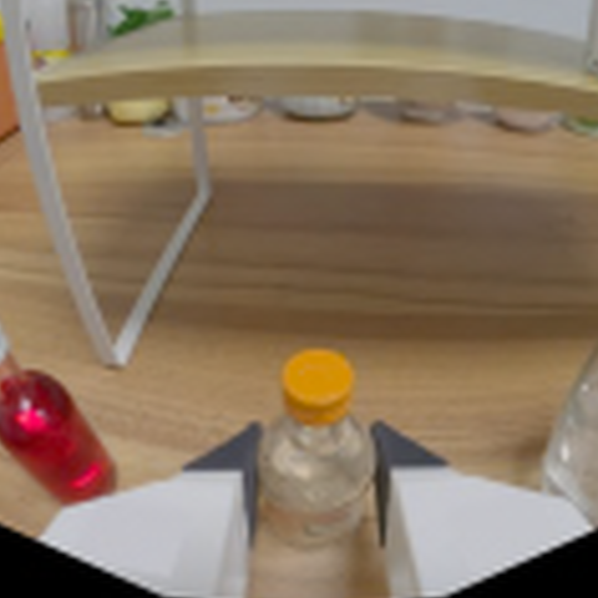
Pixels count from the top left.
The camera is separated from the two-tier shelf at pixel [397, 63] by 4.7 in.
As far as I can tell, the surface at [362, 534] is 6.5 in from the camera.
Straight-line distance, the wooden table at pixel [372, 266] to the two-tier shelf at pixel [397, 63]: 7.5 in.
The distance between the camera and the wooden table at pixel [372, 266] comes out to 11.9 in.
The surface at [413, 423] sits 8.2 in from the camera.
